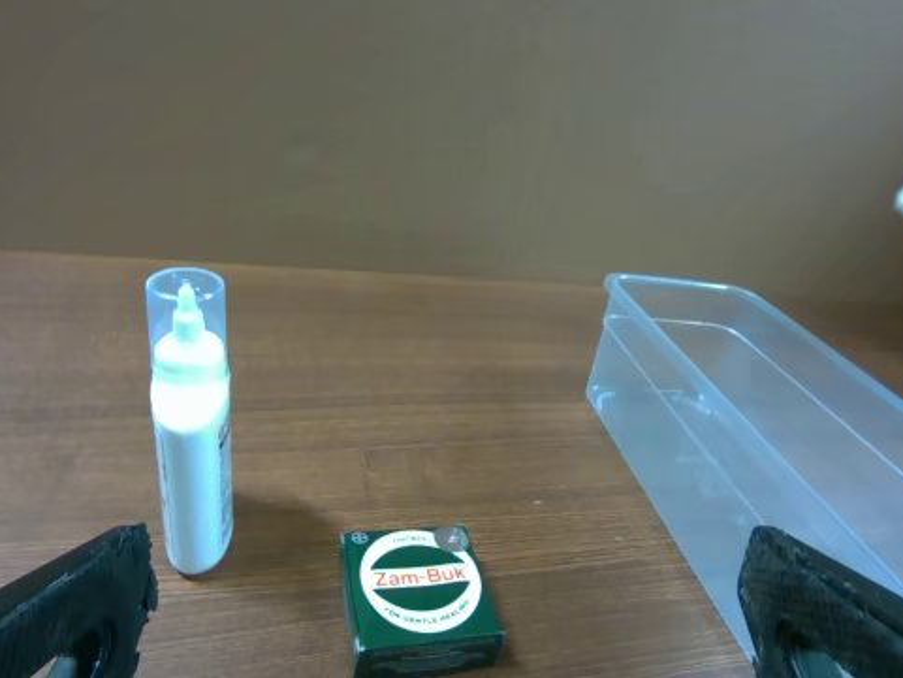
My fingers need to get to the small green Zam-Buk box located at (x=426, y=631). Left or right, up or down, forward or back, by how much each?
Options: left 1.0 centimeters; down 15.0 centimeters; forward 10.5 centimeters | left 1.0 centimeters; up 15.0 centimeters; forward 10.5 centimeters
left 1.0 centimeters; down 15.0 centimeters; forward 10.5 centimeters

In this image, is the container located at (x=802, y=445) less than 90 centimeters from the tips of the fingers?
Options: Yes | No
Yes

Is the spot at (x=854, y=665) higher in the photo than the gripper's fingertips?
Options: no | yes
no

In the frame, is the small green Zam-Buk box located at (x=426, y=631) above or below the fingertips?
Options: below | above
below

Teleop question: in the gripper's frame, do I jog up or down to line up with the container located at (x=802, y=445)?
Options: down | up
down

